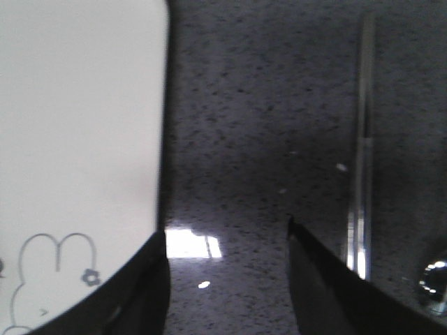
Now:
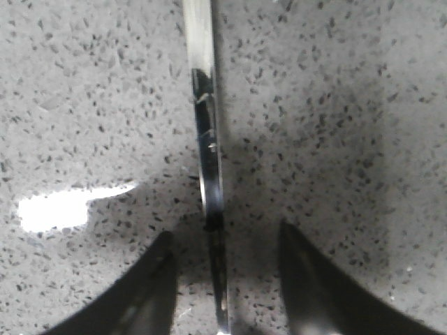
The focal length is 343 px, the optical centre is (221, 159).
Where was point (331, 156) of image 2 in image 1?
out of view
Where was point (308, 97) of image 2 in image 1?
out of view
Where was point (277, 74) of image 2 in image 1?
out of view
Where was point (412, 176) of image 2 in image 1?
out of view
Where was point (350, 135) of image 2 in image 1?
out of view
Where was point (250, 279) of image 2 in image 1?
out of view
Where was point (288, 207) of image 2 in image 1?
out of view
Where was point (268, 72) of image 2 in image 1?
out of view
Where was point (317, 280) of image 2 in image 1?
on the gripper
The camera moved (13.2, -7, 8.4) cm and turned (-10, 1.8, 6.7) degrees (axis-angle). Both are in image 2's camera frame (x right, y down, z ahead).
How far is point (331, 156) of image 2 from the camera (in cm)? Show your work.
Same point in image 1: out of view, so can't triangulate
Estimated depth ≈ 12.0 cm
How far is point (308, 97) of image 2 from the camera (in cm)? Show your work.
Same point in image 1: out of view, so can't triangulate
Estimated depth ≈ 11.6 cm
